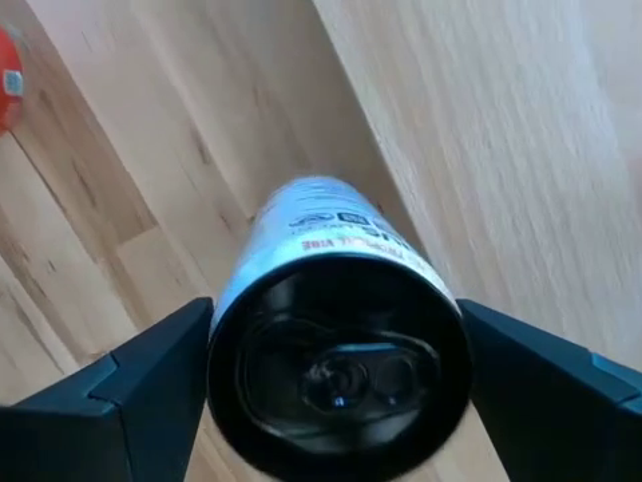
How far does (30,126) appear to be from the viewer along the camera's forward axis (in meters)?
0.216

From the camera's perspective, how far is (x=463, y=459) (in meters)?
0.285

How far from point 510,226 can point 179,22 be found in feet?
0.606

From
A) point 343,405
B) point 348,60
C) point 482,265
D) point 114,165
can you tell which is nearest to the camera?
point 343,405

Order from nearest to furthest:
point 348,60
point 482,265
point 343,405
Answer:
1. point 343,405
2. point 348,60
3. point 482,265

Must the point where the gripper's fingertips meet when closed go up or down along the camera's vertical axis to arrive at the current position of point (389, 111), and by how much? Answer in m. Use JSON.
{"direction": "up", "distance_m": 0.073}

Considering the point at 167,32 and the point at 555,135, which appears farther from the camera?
the point at 167,32

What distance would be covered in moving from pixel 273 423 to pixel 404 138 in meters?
0.135

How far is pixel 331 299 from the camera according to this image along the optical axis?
0.085 metres

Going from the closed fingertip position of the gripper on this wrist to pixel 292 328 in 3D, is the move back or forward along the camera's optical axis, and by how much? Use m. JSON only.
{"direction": "back", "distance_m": 0.024}

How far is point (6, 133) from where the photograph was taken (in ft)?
0.709

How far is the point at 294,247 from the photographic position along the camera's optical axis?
0.295ft

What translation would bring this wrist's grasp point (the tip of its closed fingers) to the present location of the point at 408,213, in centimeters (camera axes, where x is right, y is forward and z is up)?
(3.3, 8.7, 3.1)

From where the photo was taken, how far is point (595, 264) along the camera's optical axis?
20.6 cm

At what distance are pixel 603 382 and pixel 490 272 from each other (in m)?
0.143

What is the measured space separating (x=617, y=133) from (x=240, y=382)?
0.192m

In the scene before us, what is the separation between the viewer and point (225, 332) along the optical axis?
8.5cm

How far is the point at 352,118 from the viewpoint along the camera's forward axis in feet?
0.741

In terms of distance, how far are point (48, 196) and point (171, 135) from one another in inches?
2.96

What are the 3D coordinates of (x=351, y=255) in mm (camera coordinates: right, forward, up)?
(6, 84, -3)

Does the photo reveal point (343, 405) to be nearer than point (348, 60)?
Yes

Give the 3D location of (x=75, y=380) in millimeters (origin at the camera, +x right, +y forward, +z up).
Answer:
(-36, 62, -21)

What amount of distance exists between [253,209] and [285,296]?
0.511ft

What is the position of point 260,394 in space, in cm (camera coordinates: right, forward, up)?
(-1.2, 8.7, -3.1)

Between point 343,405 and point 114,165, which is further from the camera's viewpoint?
point 114,165

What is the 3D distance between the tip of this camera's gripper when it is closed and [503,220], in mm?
120

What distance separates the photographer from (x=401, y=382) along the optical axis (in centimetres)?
8.9
